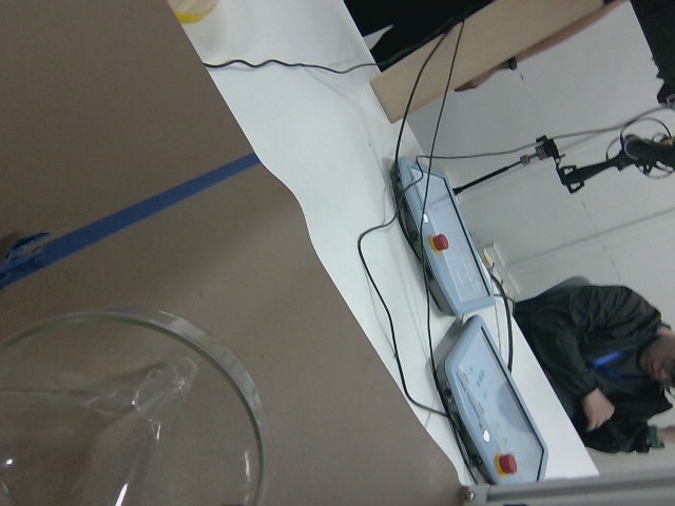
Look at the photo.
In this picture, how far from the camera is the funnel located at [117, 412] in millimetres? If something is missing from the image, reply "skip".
About 236 mm.
